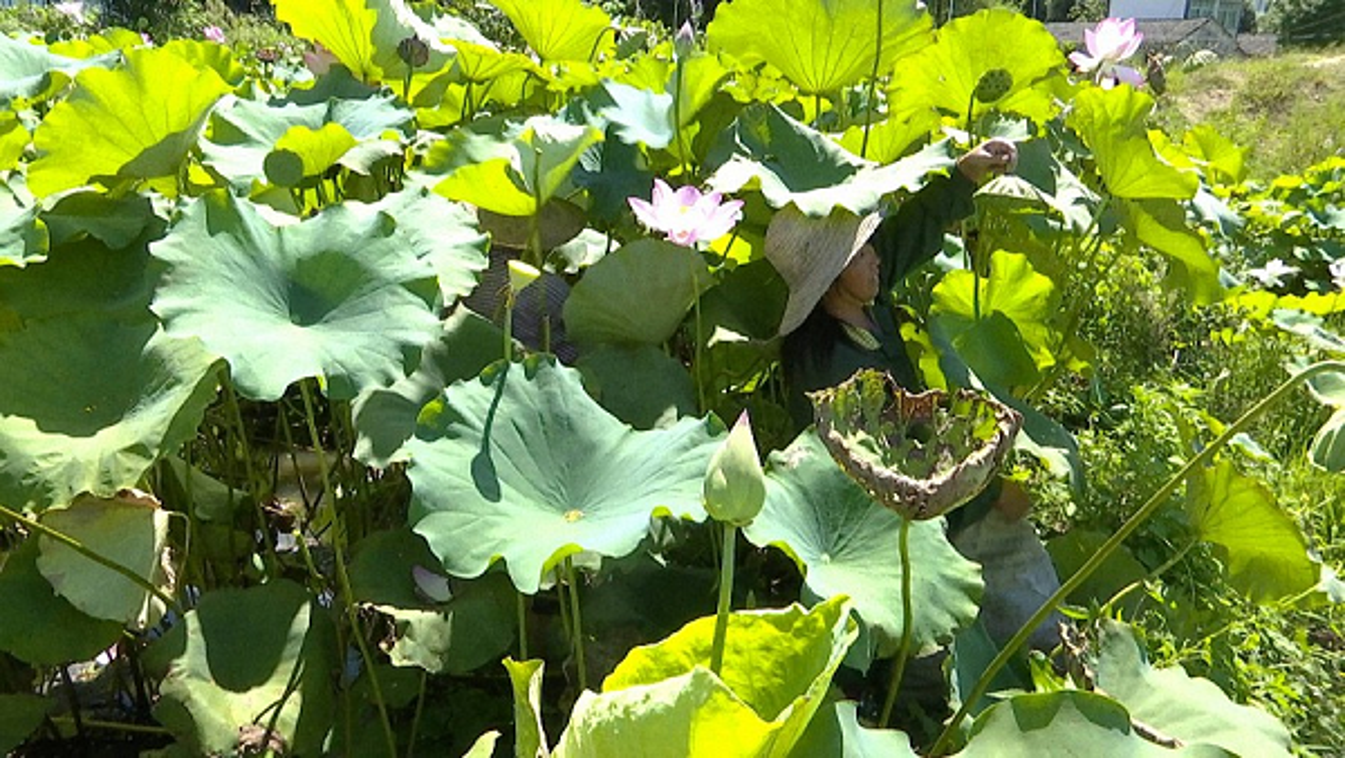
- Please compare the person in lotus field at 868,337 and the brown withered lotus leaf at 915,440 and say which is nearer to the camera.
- The brown withered lotus leaf.
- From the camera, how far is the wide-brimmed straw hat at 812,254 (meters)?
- Approximately 3.142 meters.
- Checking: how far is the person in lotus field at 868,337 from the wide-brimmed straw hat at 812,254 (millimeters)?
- Approximately 264 millimeters.
